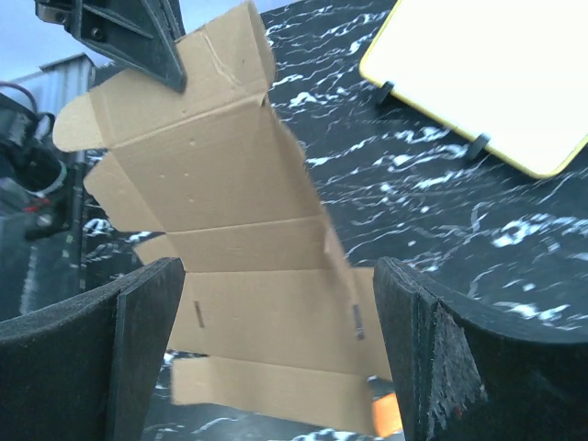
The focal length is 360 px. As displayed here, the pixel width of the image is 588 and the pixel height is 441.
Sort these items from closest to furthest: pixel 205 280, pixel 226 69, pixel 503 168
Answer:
pixel 226 69
pixel 205 280
pixel 503 168

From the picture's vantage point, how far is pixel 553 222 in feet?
1.33

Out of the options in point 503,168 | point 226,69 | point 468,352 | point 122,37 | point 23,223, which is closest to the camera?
point 468,352

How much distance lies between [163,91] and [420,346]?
0.23 metres

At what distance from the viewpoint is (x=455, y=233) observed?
1.370 feet

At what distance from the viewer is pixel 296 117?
54.5 cm

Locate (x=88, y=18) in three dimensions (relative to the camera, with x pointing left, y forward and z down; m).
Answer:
(0.135, 0.235, -0.135)

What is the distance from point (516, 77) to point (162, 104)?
1.328 feet

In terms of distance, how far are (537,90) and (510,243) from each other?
18.1 cm

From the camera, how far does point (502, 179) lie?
17.35 inches

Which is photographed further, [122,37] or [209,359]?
[209,359]

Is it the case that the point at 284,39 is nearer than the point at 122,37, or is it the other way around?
the point at 122,37

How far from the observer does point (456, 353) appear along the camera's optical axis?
0.08 meters

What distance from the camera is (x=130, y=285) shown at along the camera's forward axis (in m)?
0.11

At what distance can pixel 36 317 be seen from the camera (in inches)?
3.24

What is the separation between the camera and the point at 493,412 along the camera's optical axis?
64mm

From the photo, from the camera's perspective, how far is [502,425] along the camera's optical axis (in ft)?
0.20

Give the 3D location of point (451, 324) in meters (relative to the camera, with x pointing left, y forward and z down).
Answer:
(-0.034, 0.078, 0.022)

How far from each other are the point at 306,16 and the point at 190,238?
0.54 metres

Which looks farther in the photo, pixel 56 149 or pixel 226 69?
pixel 56 149

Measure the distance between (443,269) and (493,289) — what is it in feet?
0.18

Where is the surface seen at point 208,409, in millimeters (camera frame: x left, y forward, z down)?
(90, 371, 192)

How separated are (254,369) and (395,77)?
1.365 feet
